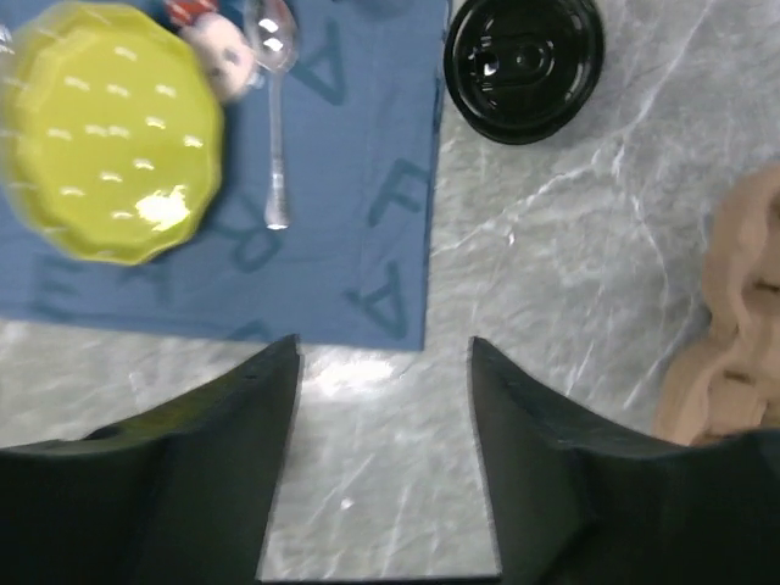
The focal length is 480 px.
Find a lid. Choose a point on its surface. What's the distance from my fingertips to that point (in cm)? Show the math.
Where the fingertips would meet: at (381, 349), depth ≈ 14.9 cm
Lid: at (524, 60), depth ≈ 29.0 cm
Forward = object depth - fingertip depth = 29.0 - 14.9 = 14.1 cm
Right of the fingertips ≈ 8.2 cm
Down from the fingertips ≈ -15.8 cm
Straight-line distance = √(forward² + right² + down²) = √(14.1² + 8.2² + (-15.8)²) = 22.7 cm
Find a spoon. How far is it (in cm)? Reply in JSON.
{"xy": [269, 23], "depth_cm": 34.1}
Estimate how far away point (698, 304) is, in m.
0.347
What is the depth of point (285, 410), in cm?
13.2
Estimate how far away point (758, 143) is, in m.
0.326
